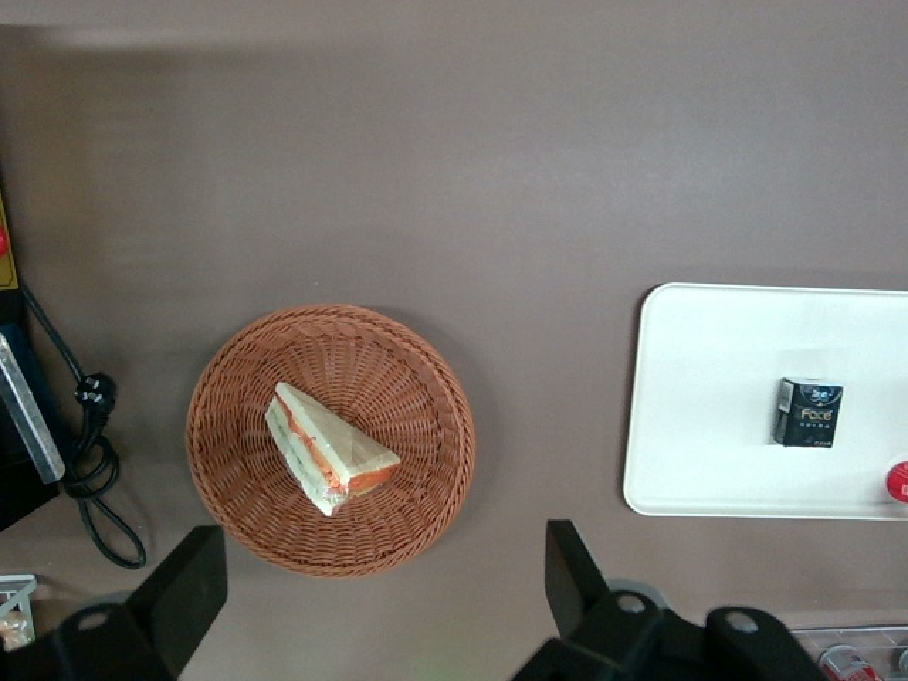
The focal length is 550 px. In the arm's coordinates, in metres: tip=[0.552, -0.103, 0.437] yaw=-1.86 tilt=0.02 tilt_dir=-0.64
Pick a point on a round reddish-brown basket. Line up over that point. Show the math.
Round reddish-brown basket: at (426, 497)
Going straight down, the gripper lands at: (441, 337)
Offset right in the picture ≈ -0.020 m
Offset up in the picture ≈ -0.173 m
Picture right, in the arm's axes = (cos(yaw), sin(yaw)) = (cos(-1.86), sin(-1.86)) = (-0.285, -0.958)
Picture up, in the arm's axes = (-sin(yaw), cos(yaw)) = (0.958, -0.285)
Move = offset right × picture right + offset up × picture up = -0.020 × (-0.285, -0.958) + (-0.173) × (0.958, -0.285) = (-0.160, 0.068) m
Target = tip + move = (0.552, -0.103) + (-0.160, 0.068) = (0.392, -0.035) m
Distance to move = √((-0.160)² + 0.068²) = 0.174 m
Already lined up (within 0.02 m)? 0.174 ≥ 0.02, so no
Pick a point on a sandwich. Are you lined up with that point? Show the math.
Sandwich: at (327, 451)
Going straight down, the gripper lands at: (441, 337)
Offset right in the picture ≈ -0.105 m
Offset up in the picture ≈ -0.091 m
Picture right, in the arm's axes = (cos(yaw), sin(yaw)) = (cos(-1.86), sin(-1.86)) = (-0.285, -0.958)
Picture up, in the arm's axes = (-sin(yaw), cos(yaw)) = (0.958, -0.285)
Move = offset right × picture right + offset up × picture up = -0.105 × (-0.285, -0.958) + (-0.091) × (0.958, -0.285) = (-0.057, 0.127) m
Target = tip + move = (0.552, -0.103) + (-0.057, 0.127) = (0.495, 0.024) m
Distance to move = √((-0.057)² + 0.127²) = 0.139 m
Lined up (within 0.02 m)? 0.139 ≥ 0.02, so no
